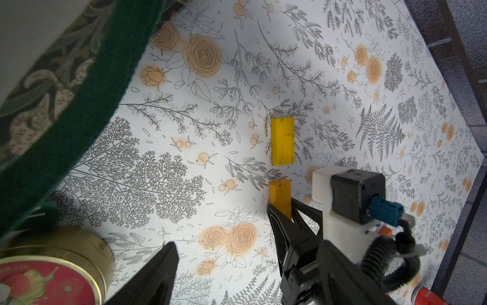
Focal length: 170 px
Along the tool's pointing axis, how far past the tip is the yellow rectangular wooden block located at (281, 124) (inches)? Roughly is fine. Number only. 6
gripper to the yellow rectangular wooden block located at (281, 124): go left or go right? right
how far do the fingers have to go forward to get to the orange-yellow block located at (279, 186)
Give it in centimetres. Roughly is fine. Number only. 13
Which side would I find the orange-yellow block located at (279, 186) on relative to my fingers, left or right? right
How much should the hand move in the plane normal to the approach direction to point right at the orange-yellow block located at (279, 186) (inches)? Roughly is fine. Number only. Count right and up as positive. (2, -2)
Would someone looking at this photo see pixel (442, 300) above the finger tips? no
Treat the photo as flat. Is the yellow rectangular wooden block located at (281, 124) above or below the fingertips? above
